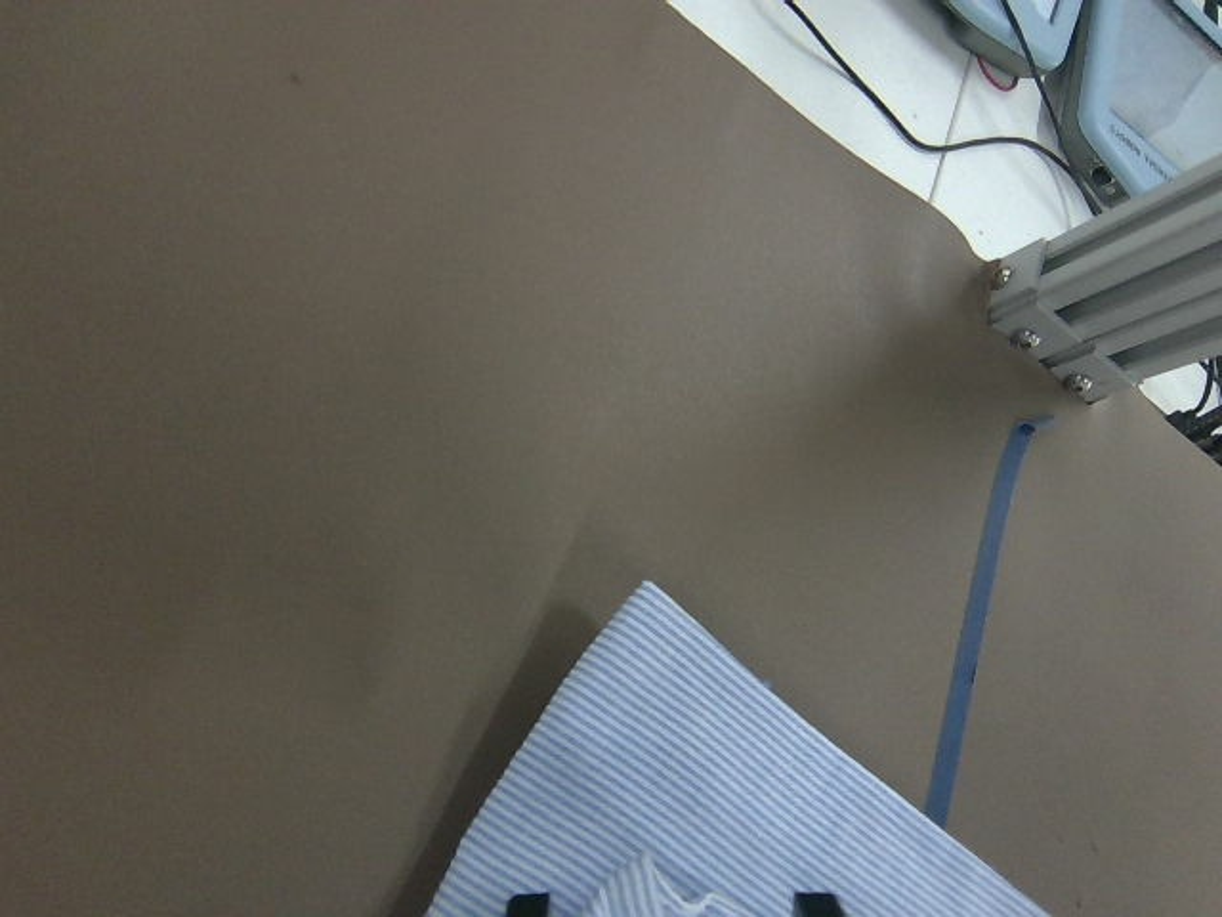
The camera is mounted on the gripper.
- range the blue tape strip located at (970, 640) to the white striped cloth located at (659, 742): 5.6 inches
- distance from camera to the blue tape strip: 13.1 inches
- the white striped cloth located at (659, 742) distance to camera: 10.1 inches
